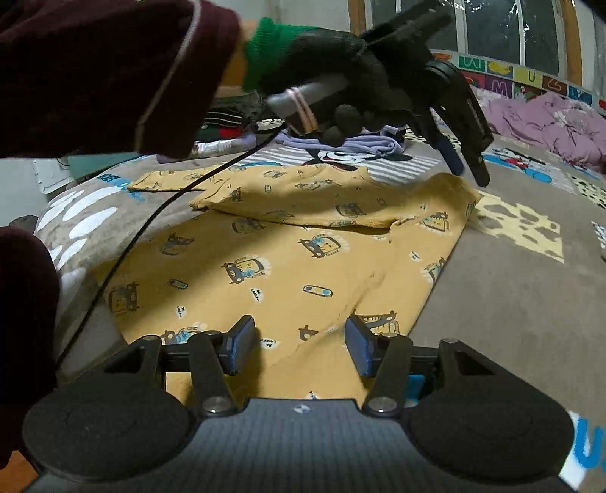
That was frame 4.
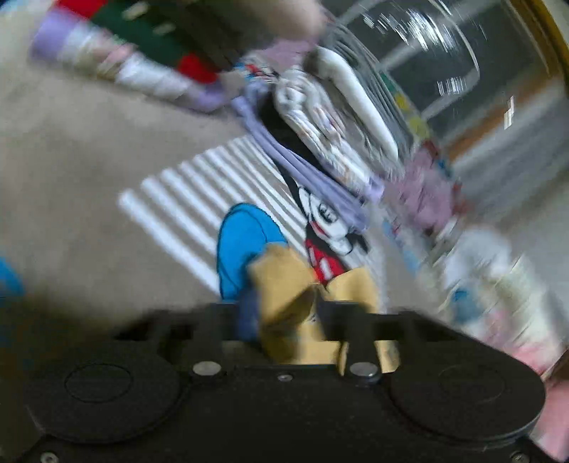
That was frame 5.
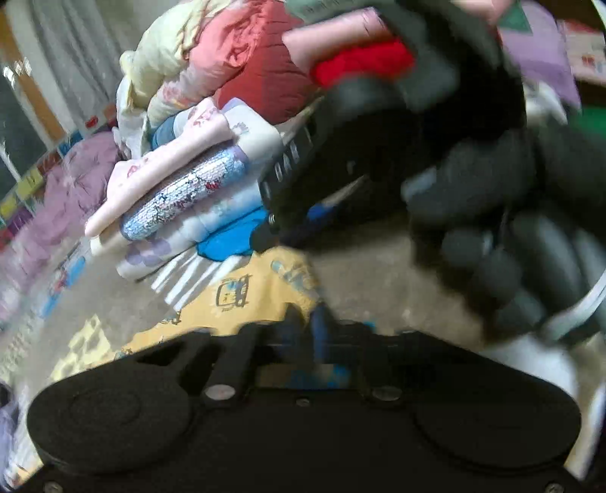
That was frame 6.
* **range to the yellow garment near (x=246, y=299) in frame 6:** 7.3 inches
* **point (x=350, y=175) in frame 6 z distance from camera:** 5.1 inches
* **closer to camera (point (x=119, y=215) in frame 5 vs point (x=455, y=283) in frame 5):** point (x=119, y=215) in frame 5
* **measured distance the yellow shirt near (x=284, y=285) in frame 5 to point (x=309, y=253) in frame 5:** 4.8 inches
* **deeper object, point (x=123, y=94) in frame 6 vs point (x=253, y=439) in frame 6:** point (x=123, y=94) in frame 6
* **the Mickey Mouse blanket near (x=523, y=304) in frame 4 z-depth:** 6.1 inches
